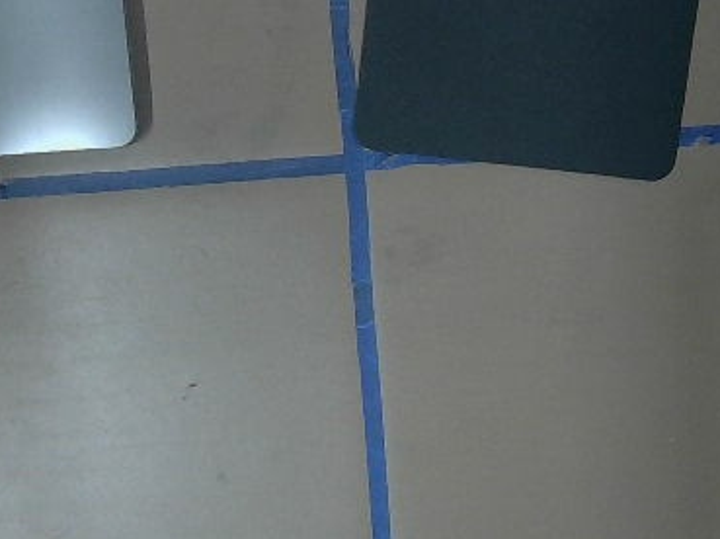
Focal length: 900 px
Input: How much distance separates the camera from pixel 432,22?
Output: Looks like 0.452 meters.
Input: Give the depth of pixel 381,508 relative to the camera.
Output: The depth is 0.486 meters.
Input: Say the depth of pixel 75,229.
Output: Around 0.472 meters.
Input: Is pixel 260,63 less than 0.26 meters away from where the picture was taken? (Y/N)
Output: N.
